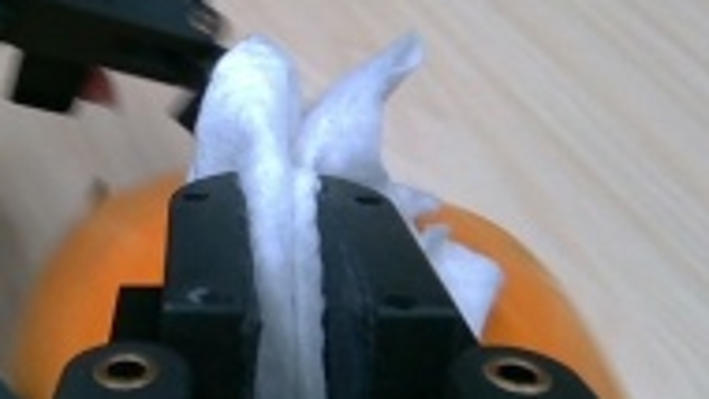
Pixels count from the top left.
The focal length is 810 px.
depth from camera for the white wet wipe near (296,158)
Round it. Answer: About 11 centimetres
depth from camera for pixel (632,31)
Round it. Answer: About 36 centimetres
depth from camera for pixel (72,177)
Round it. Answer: About 27 centimetres
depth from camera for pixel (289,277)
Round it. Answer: About 9 centimetres
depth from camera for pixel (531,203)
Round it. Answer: About 30 centimetres
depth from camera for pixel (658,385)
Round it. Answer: About 26 centimetres
